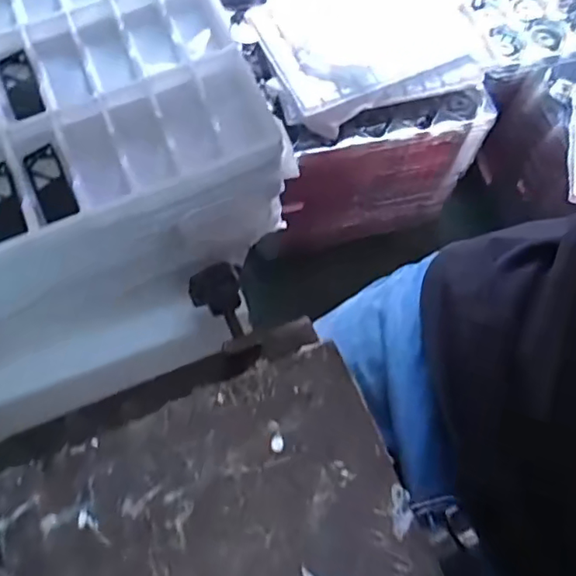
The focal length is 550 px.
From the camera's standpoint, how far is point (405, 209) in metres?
1.05

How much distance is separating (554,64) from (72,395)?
3.131ft

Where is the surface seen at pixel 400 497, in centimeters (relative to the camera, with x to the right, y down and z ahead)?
(5.7, 10.5, 30.4)

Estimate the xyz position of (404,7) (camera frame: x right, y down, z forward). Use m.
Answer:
(0.195, -0.472, 0.878)

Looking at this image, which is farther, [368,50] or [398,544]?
[368,50]

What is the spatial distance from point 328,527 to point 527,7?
39.40 inches

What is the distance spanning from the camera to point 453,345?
0.47 metres

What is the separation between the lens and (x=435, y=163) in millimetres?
927

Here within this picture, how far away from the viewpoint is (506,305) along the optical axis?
47.1 centimetres

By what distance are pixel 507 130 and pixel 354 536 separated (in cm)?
95.4

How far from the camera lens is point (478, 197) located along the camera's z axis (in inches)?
45.72

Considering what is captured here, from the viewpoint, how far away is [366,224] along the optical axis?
108.3 centimetres

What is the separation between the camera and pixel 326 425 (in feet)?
1.01

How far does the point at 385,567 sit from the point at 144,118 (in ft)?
0.93

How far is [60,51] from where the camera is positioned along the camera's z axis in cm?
34.0

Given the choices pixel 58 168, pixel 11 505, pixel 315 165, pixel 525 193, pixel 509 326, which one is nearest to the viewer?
pixel 11 505

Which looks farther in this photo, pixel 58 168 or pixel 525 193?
pixel 525 193

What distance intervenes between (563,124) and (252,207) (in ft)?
2.50

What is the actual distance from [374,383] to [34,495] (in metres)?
0.30

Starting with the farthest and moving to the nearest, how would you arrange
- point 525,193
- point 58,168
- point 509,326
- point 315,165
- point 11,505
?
point 525,193, point 315,165, point 509,326, point 58,168, point 11,505

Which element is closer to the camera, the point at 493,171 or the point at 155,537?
the point at 155,537

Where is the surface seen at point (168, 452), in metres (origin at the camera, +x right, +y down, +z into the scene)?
(-0.064, 0.084, 0.295)

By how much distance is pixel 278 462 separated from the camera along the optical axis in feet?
0.99
